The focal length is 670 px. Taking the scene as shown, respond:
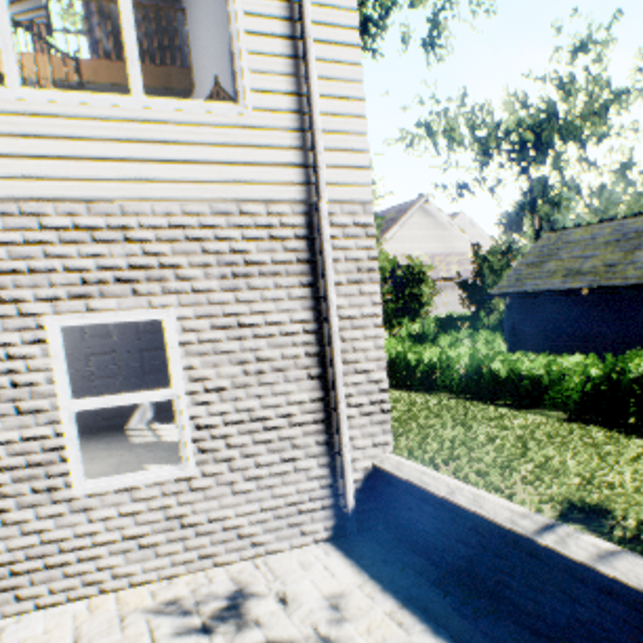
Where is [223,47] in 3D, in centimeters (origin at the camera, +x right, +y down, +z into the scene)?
(-141, -423, 1183)

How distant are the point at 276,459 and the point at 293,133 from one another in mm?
3217

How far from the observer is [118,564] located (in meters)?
6.44

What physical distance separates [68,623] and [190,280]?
3168 mm

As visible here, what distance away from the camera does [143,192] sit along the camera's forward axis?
21.6 ft

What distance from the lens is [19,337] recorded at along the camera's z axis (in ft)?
20.5

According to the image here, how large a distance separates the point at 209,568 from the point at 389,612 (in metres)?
2.21

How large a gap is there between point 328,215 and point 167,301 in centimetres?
180

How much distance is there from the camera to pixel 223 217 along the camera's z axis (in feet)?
22.3

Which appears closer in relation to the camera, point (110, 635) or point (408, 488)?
point (110, 635)

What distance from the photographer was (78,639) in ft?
18.1

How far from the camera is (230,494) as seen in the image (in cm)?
677

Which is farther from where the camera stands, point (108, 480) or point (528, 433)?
point (528, 433)

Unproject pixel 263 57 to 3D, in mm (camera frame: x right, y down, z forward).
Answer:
(-467, -2418, 6939)

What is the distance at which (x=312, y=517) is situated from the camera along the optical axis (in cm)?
703

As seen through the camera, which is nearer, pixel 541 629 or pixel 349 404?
pixel 541 629

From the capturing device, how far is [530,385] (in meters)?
19.0

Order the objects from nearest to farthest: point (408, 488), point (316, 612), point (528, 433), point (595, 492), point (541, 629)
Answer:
point (541, 629) < point (316, 612) < point (408, 488) < point (595, 492) < point (528, 433)

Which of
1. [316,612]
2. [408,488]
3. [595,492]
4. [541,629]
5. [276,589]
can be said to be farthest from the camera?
[595,492]

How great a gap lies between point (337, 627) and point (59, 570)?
270cm

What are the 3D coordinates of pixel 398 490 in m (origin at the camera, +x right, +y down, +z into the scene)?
(0.79, 1.74, 6.68)

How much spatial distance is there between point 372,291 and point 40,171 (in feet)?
10.2

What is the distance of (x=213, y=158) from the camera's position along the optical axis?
267 inches
